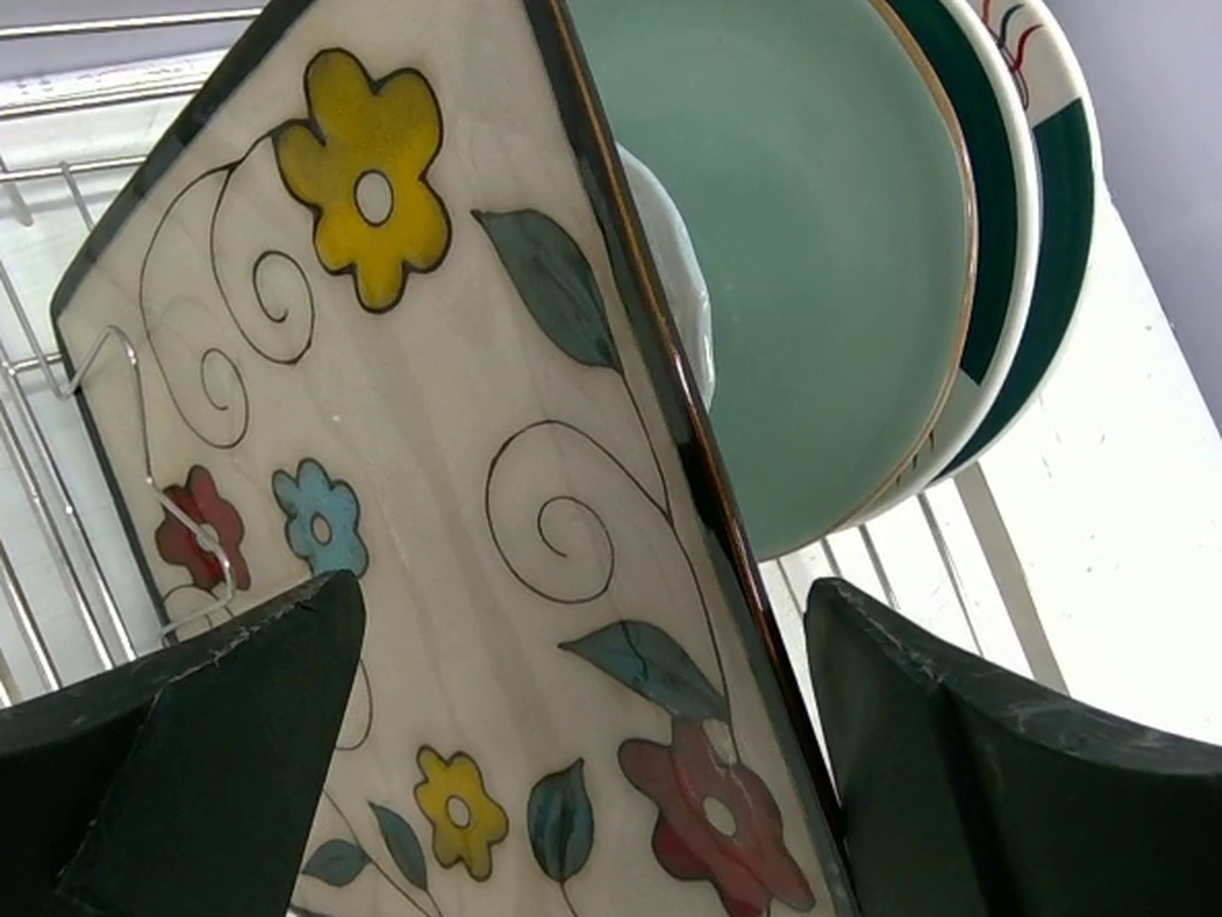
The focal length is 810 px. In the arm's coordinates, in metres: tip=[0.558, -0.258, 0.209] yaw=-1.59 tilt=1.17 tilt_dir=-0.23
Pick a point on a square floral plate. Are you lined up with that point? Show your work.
Square floral plate: at (369, 279)
Where the gripper would land if it went straight down: (531, 606)
Error right in the image ≈ -0.038 m
Error up in the image ≈ 0.066 m
Image right, in the arm's axes = (cos(yaw), sin(yaw)) = (cos(-1.59), sin(-1.59)) = (-0.019, -1.000)
Image up, in the arm's axes = (-sin(yaw), cos(yaw)) = (1.000, -0.019)
Move = error right × image right + error up × image up = -0.038 × (-0.019, -1.000) + 0.066 × (1.000, -0.019) = (0.067, 0.037) m
Target = tip + move = (0.558, -0.258) + (0.067, 0.037) = (0.625, -0.221) m
Distance to move = √(0.067² + 0.037²) = 0.077 m
Lined up (within 0.02 m)? 0.077 ≥ 0.02, so no
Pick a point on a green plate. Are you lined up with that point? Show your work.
Green plate: at (796, 124)
Where the gripper would land if it went straight down: (531, 606)
Error right in the image ≈ 0.073 m
Error up in the image ≈ 0.138 m
Image right, in the arm's axes = (cos(yaw), sin(yaw)) = (cos(-1.59), sin(-1.59)) = (-0.019, -1.000)
Image up, in the arm's axes = (-sin(yaw), cos(yaw)) = (1.000, -0.019)
Move = error right × image right + error up × image up = 0.073 × (-0.019, -1.000) + 0.138 × (1.000, -0.019) = (0.137, -0.076) m
Target = tip + move = (0.558, -0.258) + (0.137, -0.076) = (0.695, -0.334) m
Distance to move = √(0.137² + (-0.076)²) = 0.157 m
Lined up (within 0.02 m)? 0.157 ≥ 0.02, so no
